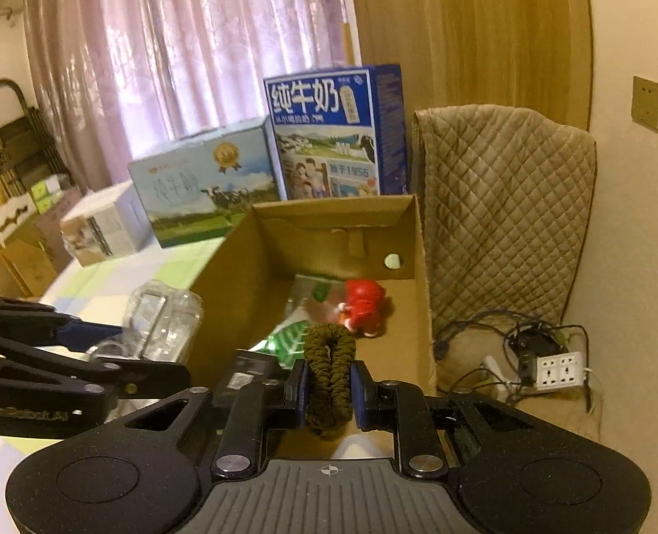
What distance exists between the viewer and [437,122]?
519 millimetres

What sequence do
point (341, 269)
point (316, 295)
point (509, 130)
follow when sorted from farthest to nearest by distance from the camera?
point (509, 130)
point (341, 269)
point (316, 295)

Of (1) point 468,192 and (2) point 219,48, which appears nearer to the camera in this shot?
(1) point 468,192

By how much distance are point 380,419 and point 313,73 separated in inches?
19.82

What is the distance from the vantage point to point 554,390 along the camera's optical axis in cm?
53.9

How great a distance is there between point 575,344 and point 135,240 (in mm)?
1057

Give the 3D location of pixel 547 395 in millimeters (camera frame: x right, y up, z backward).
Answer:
(483, -272, -567)

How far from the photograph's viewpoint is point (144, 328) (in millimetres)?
152

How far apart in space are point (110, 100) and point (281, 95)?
4.687ft

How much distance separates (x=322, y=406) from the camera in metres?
0.125

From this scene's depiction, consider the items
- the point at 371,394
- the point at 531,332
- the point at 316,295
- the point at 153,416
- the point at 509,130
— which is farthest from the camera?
the point at 531,332

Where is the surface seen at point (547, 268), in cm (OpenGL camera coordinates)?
(50.5, 0.5, -64.0)

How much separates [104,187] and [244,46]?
1118 millimetres

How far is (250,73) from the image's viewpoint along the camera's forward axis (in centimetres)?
125.8

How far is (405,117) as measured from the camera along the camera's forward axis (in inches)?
21.54

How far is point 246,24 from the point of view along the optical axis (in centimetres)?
111.6

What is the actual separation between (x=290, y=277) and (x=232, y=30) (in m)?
1.300

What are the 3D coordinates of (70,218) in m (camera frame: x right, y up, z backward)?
(-0.581, 0.121, -0.567)

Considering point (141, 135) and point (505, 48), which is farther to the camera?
point (141, 135)

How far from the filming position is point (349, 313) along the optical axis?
1.244ft

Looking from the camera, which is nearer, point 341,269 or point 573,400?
point 341,269

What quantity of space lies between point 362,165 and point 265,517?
506 mm

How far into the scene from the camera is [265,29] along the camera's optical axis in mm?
1127
